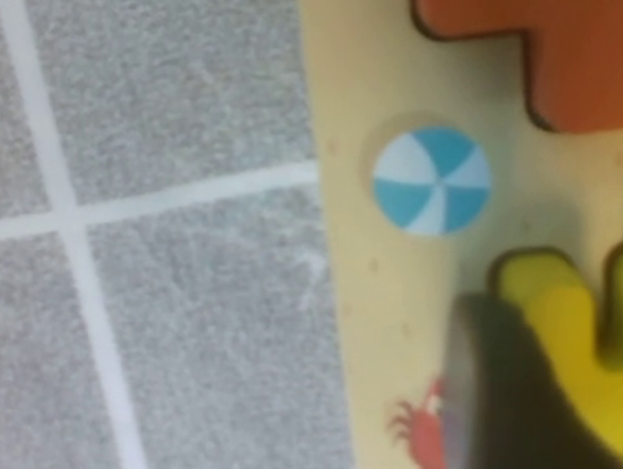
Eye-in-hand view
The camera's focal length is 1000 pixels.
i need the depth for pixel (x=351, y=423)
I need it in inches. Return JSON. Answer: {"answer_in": 4.8}
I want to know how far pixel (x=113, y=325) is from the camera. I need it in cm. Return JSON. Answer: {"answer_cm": 12.8}
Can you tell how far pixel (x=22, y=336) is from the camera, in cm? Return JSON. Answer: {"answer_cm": 12.8}
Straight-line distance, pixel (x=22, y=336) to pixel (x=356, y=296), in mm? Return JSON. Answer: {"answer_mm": 44}
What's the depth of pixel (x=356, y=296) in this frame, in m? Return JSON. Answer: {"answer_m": 0.115}
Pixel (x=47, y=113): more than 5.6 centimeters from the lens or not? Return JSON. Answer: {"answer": true}
